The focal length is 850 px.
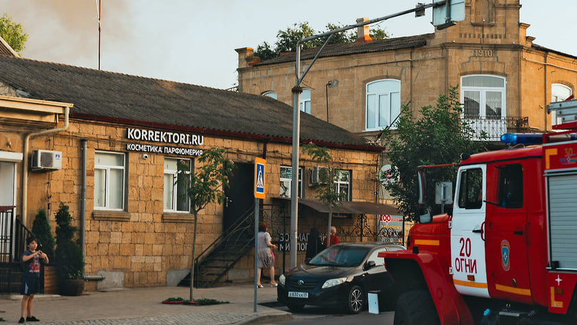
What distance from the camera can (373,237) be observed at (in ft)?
102

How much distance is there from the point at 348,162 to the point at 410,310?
21.4 meters

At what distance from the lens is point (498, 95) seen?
34.7 metres

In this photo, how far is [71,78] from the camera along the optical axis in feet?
88.1

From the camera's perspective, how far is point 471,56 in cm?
3446

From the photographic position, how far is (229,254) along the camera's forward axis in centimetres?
2589

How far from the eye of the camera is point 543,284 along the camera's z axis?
796cm

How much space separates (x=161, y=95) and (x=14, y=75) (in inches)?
217

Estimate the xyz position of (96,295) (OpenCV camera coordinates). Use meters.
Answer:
(-4.88, 3.36, 21.67)

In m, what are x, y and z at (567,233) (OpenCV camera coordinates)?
(2.52, 0.64, 7.64)

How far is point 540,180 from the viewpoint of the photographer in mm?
8213

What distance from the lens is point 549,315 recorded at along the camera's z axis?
7902 millimetres

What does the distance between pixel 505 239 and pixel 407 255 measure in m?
1.42

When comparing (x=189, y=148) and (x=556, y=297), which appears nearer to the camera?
(x=556, y=297)

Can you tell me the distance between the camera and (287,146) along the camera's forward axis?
2831 centimetres

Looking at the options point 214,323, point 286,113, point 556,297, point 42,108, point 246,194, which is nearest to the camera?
point 556,297

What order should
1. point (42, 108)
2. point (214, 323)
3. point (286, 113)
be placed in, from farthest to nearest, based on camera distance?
point (286, 113) > point (42, 108) > point (214, 323)

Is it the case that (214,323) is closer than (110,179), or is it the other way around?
(214,323)

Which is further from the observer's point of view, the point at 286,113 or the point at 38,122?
the point at 286,113

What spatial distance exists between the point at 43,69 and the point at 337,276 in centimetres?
1292

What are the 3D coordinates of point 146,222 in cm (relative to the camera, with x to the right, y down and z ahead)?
(-401, 170, 2414)

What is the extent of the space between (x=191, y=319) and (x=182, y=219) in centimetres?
806

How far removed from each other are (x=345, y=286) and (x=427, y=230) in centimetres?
898
